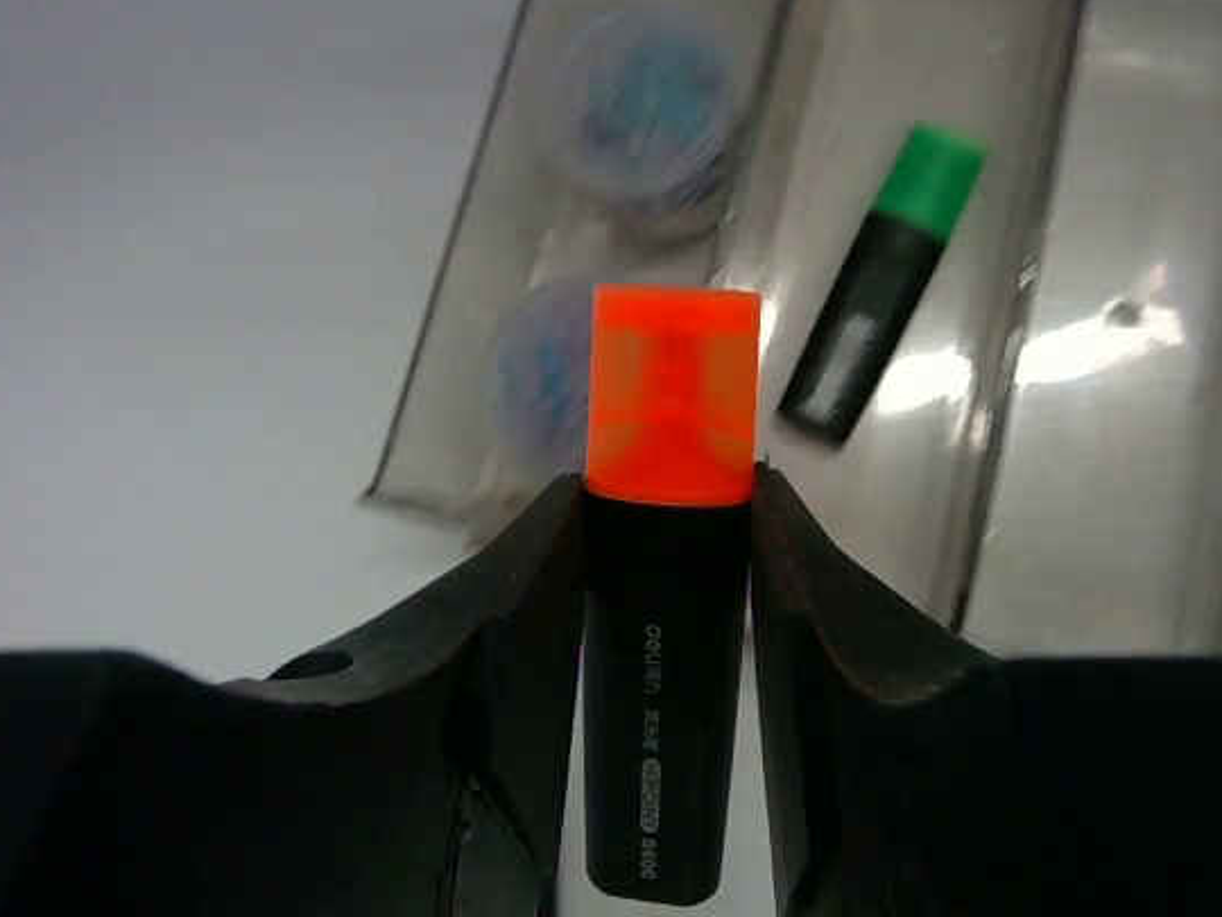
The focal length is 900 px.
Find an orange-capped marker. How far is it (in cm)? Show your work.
Pixel: (675, 352)
Opposite edges: (669, 503), (678, 288)
Size in the image = √((678 - 669)² + (503 - 288)²) = 215 px
True size ≈ 3.2 cm
Depth = focal length × true size / size in the image = 900 × 3.2 / 215 = 13.4 cm
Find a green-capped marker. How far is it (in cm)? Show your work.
Pixel: (906, 232)
Opposite edges: (806, 431), (954, 135)
Size in the image = √((954 - 806)² + (431 - 135)²) = 331 px
True size ≈ 10.3 cm
Depth = focal length × true size / size in the image = 900 × 10.3 / 331 = 28.0 cm
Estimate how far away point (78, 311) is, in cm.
34.1
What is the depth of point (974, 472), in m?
0.275
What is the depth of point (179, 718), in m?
0.036
